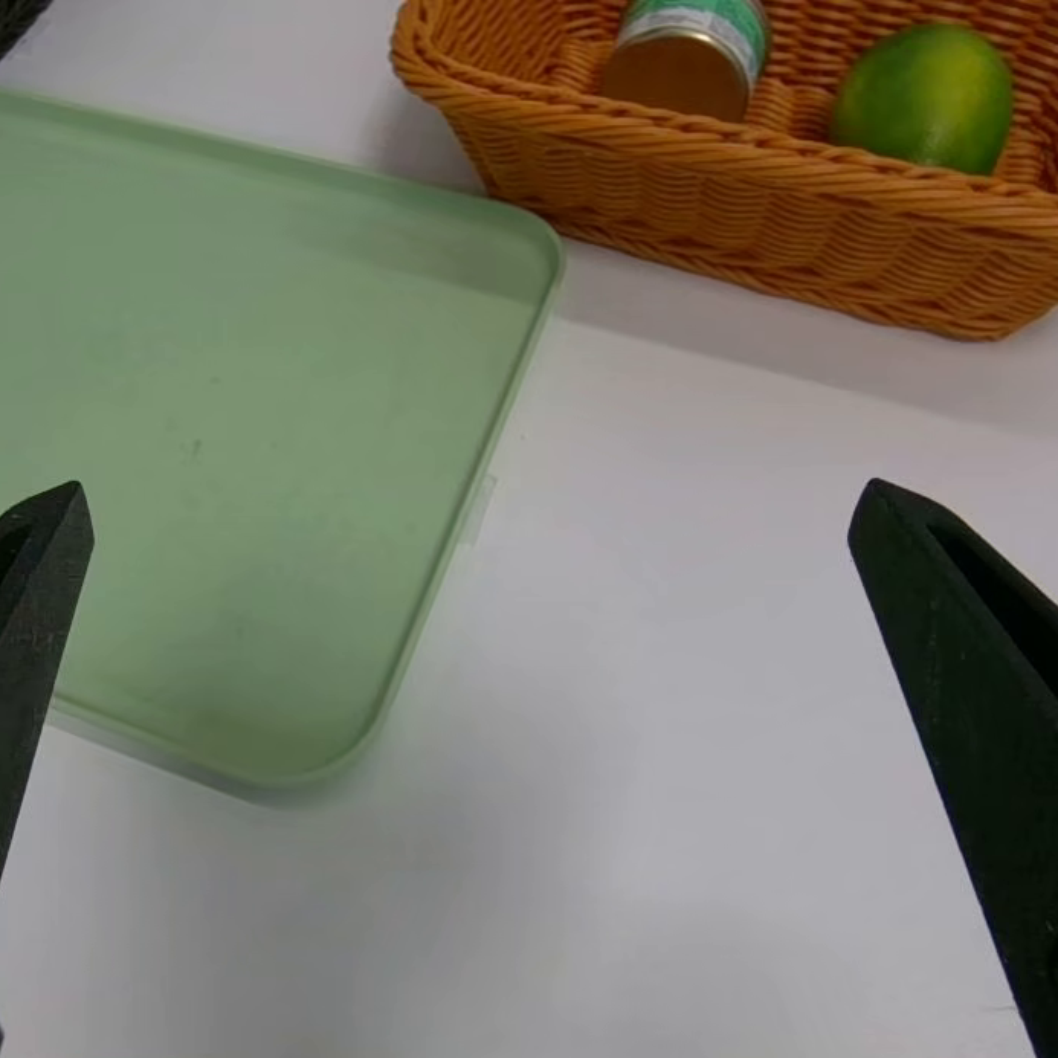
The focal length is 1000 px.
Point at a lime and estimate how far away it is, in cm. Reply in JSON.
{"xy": [927, 86], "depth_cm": 37.5}
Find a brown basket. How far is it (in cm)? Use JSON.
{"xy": [941, 249], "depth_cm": 35.2}
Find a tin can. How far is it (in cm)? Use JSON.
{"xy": [689, 55], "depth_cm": 40.3}
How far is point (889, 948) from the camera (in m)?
0.286
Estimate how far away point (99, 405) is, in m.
0.393
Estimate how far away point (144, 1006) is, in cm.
28.1
